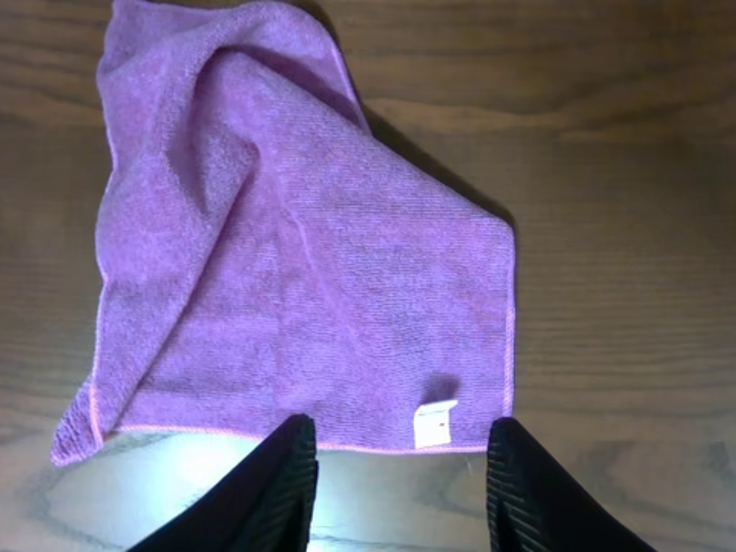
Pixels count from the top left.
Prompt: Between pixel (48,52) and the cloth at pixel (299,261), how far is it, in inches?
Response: They're about 7.6 inches apart.

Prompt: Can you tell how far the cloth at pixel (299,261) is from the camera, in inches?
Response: The depth is 11.3 inches.

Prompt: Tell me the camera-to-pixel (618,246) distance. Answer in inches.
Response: 11.3 inches.

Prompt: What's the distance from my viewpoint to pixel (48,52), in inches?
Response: 11.8 inches, roughly.

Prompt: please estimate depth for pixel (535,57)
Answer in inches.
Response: Its depth is about 11.3 inches.

